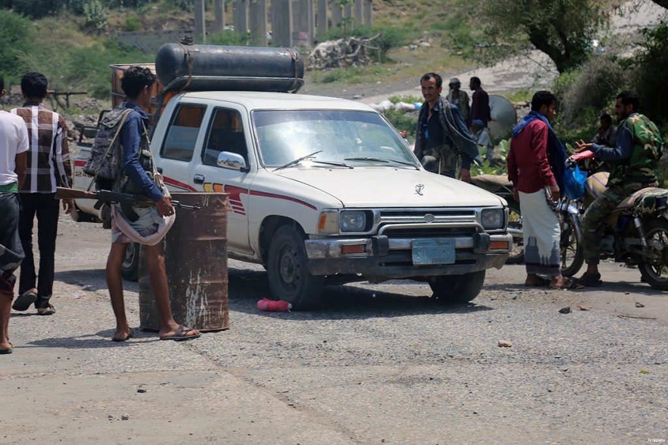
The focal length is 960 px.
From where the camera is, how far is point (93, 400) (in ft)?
17.5

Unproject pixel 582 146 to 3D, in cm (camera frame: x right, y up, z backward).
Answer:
(247, 76, -955)

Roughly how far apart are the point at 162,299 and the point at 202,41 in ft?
144

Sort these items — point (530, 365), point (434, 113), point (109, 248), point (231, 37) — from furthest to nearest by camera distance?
1. point (231, 37)
2. point (109, 248)
3. point (434, 113)
4. point (530, 365)

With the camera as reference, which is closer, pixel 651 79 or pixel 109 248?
pixel 109 248

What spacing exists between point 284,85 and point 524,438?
687 centimetres

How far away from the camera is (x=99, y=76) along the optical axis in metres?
43.2

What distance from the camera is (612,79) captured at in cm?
2178

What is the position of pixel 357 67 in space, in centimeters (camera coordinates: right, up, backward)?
(117, 764, -4725)

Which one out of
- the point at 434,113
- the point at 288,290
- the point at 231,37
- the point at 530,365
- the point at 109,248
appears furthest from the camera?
the point at 231,37

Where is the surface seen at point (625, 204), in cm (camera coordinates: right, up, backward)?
(282, 17, -927)

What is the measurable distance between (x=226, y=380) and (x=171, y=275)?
5.19 feet

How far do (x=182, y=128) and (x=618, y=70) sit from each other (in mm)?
14675

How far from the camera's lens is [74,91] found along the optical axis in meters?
42.5

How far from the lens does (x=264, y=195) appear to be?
8297mm

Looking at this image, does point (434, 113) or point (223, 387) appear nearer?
point (223, 387)

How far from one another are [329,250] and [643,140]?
350 cm

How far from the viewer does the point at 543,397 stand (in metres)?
5.41

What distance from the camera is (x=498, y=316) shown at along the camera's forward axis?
25.9ft

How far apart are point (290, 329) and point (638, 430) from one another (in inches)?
124

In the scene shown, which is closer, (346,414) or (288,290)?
(346,414)

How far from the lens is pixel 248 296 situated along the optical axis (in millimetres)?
9141

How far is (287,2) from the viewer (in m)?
50.0
